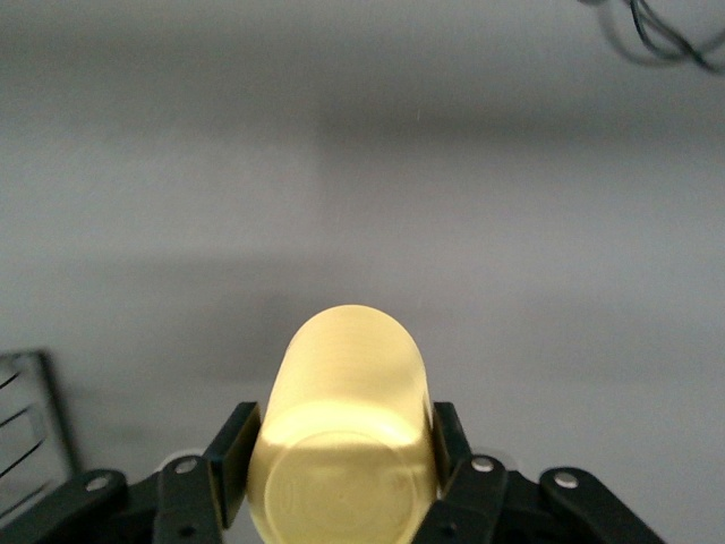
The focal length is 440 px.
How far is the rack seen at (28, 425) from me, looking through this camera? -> 455 millimetres
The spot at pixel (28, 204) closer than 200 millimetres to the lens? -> No
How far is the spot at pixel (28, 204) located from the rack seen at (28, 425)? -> 232 millimetres
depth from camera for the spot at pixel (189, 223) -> 404 millimetres
